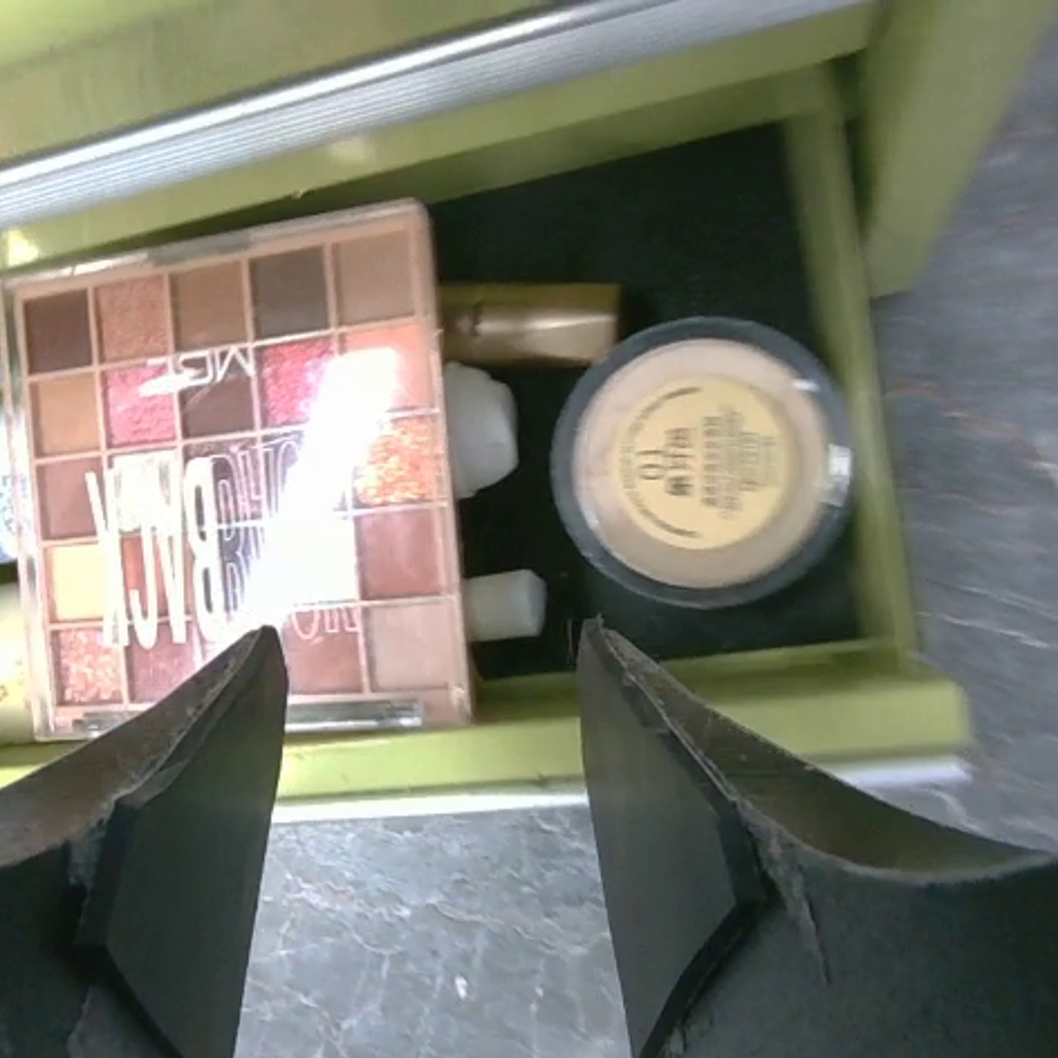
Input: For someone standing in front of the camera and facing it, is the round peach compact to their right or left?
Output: left
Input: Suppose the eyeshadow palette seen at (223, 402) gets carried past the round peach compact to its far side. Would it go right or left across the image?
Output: right
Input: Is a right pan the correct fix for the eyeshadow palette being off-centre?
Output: no
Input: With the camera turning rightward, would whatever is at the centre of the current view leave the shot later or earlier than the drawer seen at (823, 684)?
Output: earlier
